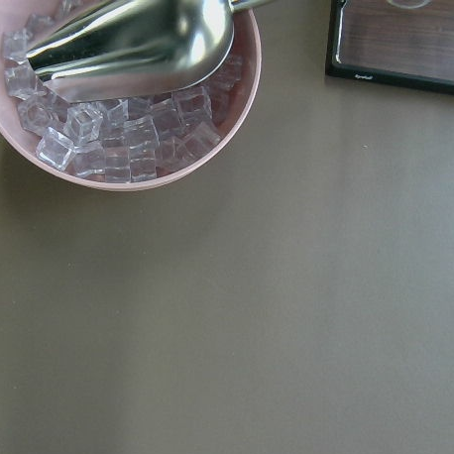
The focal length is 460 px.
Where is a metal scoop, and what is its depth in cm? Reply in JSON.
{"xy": [119, 49], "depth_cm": 32.2}
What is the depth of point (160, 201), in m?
0.404
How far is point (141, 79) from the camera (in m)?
0.330
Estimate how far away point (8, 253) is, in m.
0.390
